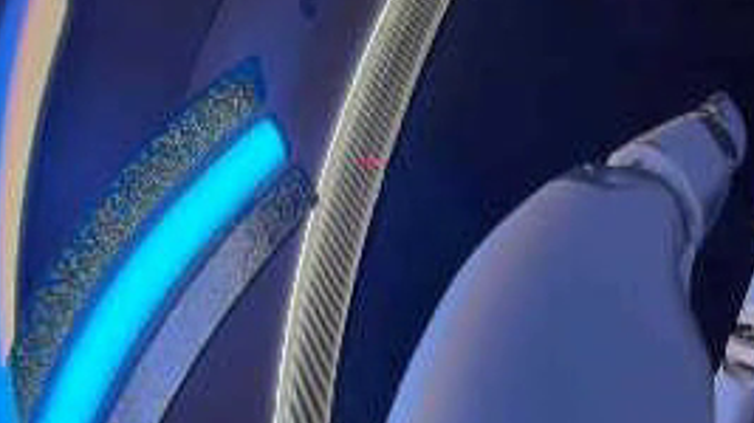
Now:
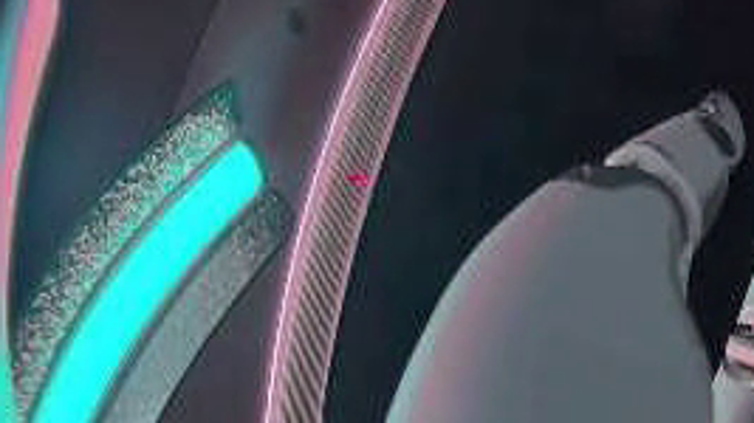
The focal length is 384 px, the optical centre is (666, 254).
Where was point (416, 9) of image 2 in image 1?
out of view
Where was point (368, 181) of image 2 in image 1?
[380, 165]
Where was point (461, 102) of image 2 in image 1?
[473, 88]
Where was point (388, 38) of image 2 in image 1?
[399, 23]
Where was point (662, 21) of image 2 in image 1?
[674, 10]
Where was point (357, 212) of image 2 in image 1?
[367, 196]
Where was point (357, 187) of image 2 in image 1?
[368, 171]
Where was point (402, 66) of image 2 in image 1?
[413, 51]
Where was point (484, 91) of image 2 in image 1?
[496, 77]
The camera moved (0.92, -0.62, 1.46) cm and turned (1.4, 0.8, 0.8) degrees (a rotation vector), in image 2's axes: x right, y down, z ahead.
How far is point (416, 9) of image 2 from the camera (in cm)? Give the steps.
In image 1: out of view, so can't triangulate
Depth by eye: about 118.8 cm
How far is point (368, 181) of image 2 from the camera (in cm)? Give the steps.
In image 1: (380, 165)
Lens distortion: too large to triangulate
Depth by eye: about 106.3 cm
